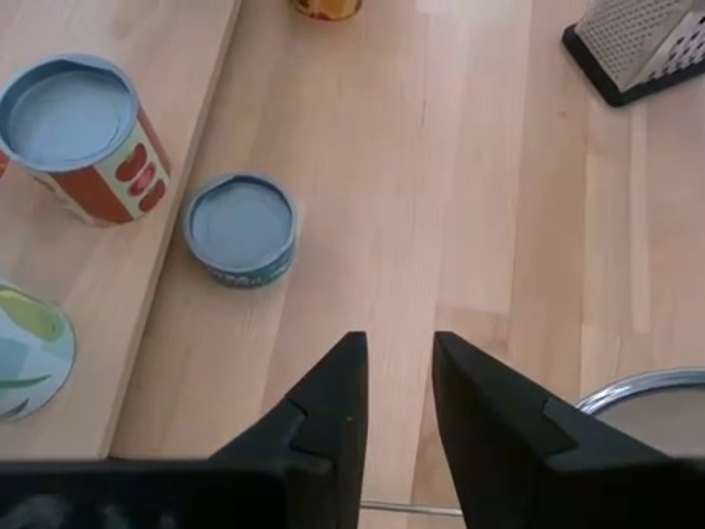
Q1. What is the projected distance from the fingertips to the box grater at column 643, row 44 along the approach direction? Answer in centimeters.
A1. About 28.4 cm, forward only.

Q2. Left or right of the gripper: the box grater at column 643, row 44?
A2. Right.

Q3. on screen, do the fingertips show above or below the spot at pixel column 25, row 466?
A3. In the picture, the fingertips are above the spot at pixel column 25, row 466.

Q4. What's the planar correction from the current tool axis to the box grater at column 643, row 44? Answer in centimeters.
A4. Move 19.0 cm to the right and 8.7 cm up.

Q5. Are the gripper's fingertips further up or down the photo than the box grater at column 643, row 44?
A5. In the photo, the gripper's fingertips appear further down.

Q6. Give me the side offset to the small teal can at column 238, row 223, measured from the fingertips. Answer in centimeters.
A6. Looks like 8.0 cm to the left.

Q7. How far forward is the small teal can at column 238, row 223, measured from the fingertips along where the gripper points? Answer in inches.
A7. 7.7 in ahead.

